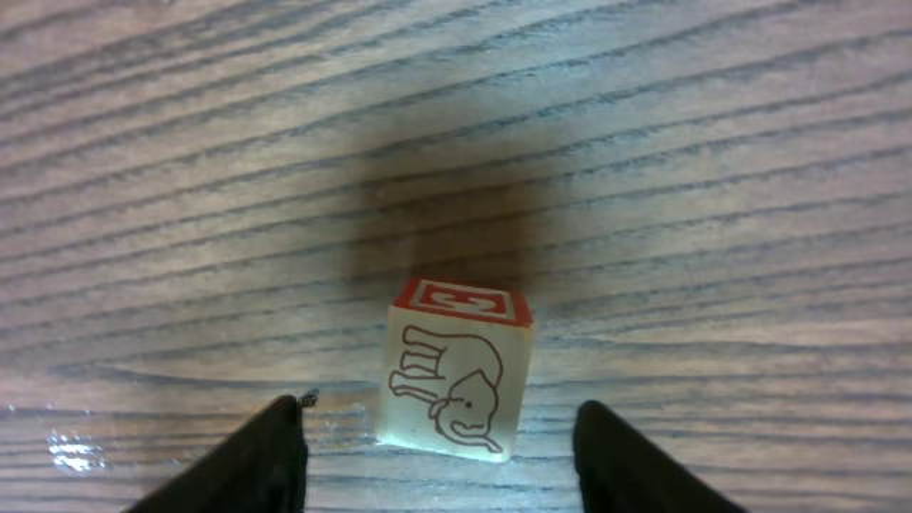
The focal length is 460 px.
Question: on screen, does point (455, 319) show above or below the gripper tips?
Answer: Point (455, 319) appears above the gripper tips in the frame.

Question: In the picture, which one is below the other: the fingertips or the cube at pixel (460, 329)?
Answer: In the picture, the fingertips are below the cube at pixel (460, 329).

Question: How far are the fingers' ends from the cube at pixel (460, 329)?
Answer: It's 2.0 centimeters.

